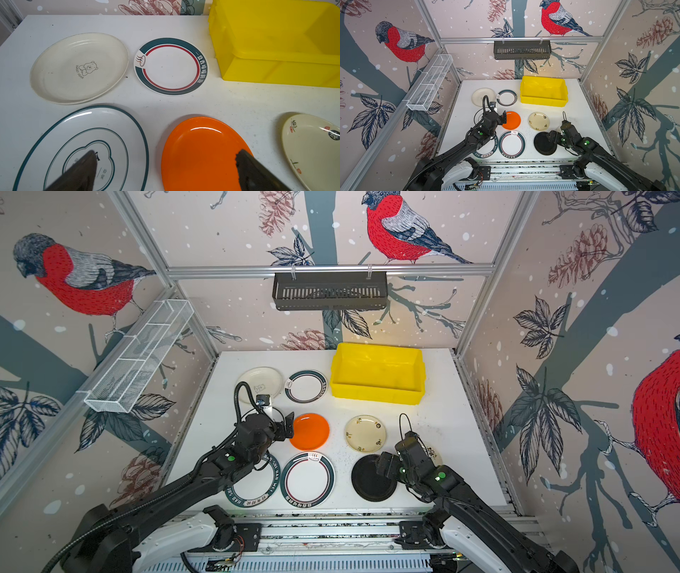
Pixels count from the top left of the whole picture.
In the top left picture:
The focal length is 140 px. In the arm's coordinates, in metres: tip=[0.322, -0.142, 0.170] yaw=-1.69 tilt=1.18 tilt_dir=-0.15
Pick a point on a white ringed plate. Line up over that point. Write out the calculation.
White ringed plate: at (95, 122)
Where the gripper would land: (155, 185)
Offset right in the picture ≈ -0.113 m
Offset up in the picture ≈ 0.087 m
Picture right, in the arm's axes = (cos(yaw), sin(yaw)) = (cos(-1.69), sin(-1.69)) = (-0.119, -0.993)
Picture up, in the arm's axes = (-sin(yaw), cos(yaw)) = (0.993, -0.119)
Move = offset right · picture right + offset up · picture up = -0.113 · (-0.119, -0.993) + 0.087 · (0.993, -0.119) = (0.100, 0.102) m
New position = tip + move = (0.322, -0.142) + (0.100, 0.102) = (0.422, -0.040) m
Distance to move = √(0.100² + 0.102²) = 0.143 m
Lined up already (within 0.02 m)? 0.143 ≥ 0.02, so no
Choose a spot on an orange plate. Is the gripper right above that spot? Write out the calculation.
Orange plate: at (202, 158)
Where the gripper would land: (155, 185)
Offset right in the picture ≈ 0.077 m
Offset up in the picture ≈ 0.034 m
Picture right, in the arm's axes = (cos(yaw), sin(yaw)) = (cos(-1.69), sin(-1.69)) = (-0.119, -0.993)
Picture up, in the arm's axes = (-sin(yaw), cos(yaw)) = (0.993, -0.119)
Move = offset right · picture right + offset up · picture up = 0.077 · (-0.119, -0.993) + 0.034 · (0.993, -0.119) = (0.025, -0.081) m
New position = tip + move = (0.322, -0.142) + (0.025, -0.081) = (0.347, -0.223) m
Distance to move = √(0.025² + (-0.081)²) = 0.085 m
Lined up (within 0.02 m)? 0.085 ≥ 0.02, so no
